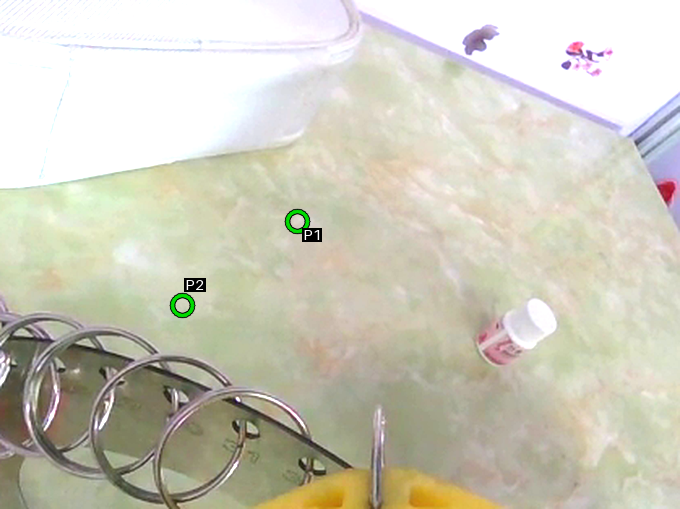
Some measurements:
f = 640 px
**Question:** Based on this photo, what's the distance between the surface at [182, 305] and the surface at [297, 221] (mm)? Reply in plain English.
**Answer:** Somewhere around 107 mm.

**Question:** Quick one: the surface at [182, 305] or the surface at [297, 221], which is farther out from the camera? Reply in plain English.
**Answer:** The surface at [297, 221], it's more distant.

